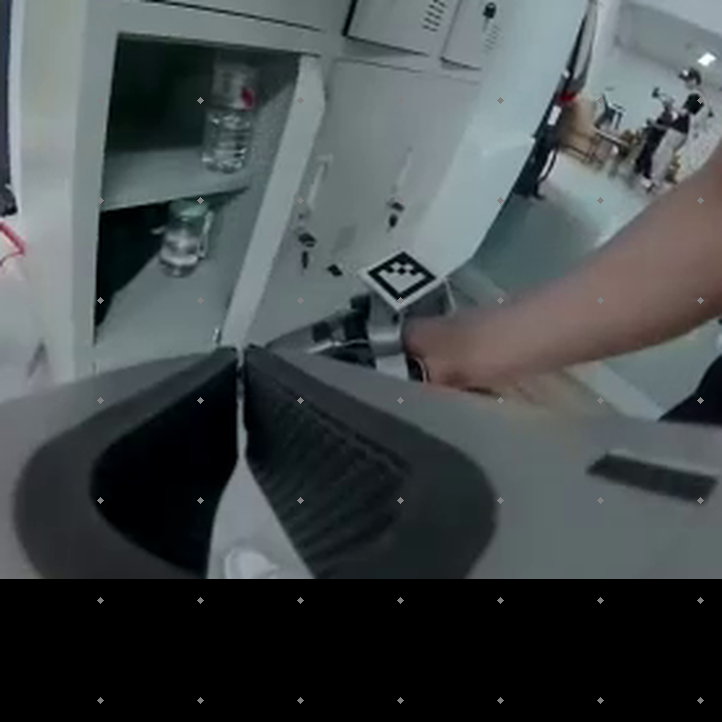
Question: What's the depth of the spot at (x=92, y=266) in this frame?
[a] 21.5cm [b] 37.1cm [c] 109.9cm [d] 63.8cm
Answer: b

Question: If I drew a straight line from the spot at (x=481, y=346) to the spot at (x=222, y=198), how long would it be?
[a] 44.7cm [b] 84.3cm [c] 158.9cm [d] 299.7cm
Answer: a

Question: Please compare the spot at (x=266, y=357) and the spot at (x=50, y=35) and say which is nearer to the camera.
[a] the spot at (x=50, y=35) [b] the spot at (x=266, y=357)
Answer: b

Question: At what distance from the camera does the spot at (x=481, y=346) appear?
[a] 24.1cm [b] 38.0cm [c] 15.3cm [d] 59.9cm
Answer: b

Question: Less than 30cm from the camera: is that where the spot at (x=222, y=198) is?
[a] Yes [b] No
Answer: b

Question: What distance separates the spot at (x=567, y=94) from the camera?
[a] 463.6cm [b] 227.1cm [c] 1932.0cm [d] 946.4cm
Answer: b

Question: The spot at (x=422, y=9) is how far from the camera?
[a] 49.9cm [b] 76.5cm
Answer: a

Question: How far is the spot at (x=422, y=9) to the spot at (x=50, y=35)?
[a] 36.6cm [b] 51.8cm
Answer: b

